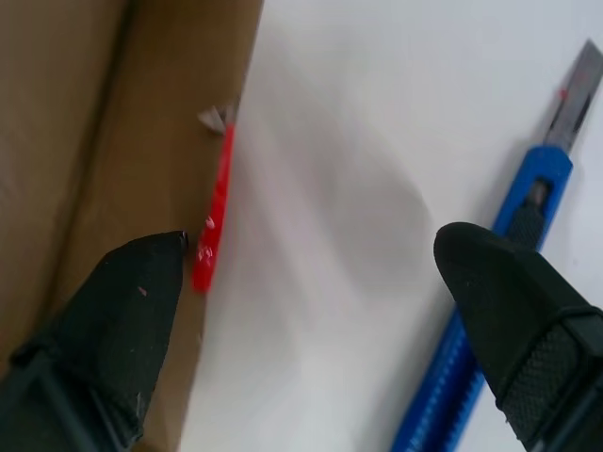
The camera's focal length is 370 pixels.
Question: Guess how far the spot at pixel (357,298) is from the lens. (Unit: millimeters)
Answer: ~121 millimetres

Question: How far away does the spot at pixel (560,131) sit from the point where this was shot (millimeters)?
Answer: ~136 millimetres

Question: Along the viewing direction, how far away is the spot at pixel (562,293) (millimeters)?
Answer: ~64 millimetres

